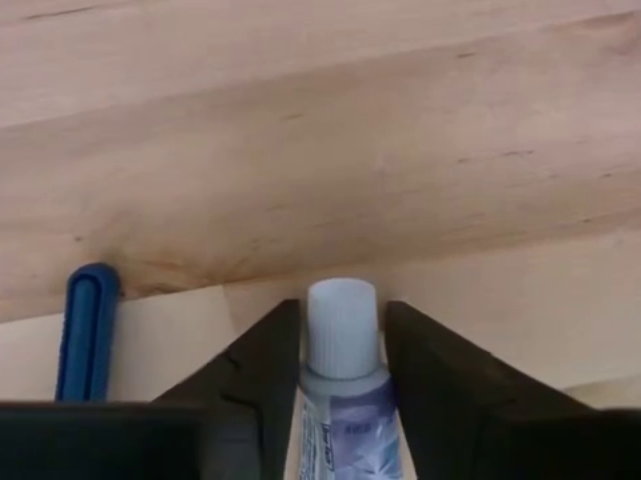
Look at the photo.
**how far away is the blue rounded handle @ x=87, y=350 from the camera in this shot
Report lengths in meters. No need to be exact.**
0.10 meters

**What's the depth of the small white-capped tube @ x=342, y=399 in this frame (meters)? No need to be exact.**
0.09 meters

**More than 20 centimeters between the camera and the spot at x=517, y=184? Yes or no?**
No

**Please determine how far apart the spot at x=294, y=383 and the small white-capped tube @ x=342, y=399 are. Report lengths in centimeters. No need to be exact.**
1 centimeter

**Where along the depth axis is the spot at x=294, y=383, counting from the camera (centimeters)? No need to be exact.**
9 centimeters

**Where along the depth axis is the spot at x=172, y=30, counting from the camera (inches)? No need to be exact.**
4 inches

